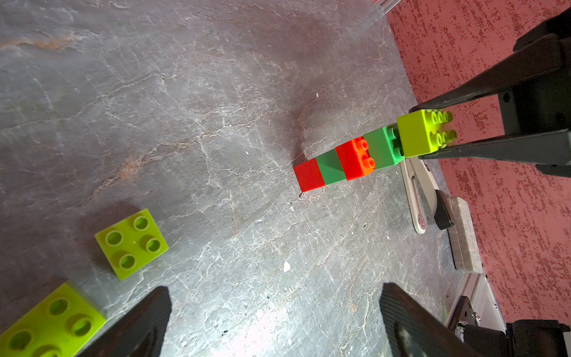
Q: Depth reading at the top lime brick at pixel (418, 133) in inches?
A: 6.7 inches
Q: distance from camera to the square lime brick at pixel (132, 243) in inches?
A: 5.4 inches
Q: how far the square lime brick at pixel (132, 243) from the oblong lime brick at pixel (36, 331)
Use inches.
A: 2.1 inches
Q: How long would a straight line from pixel (288, 46) to pixel (67, 71) be in inches?
A: 10.4 inches
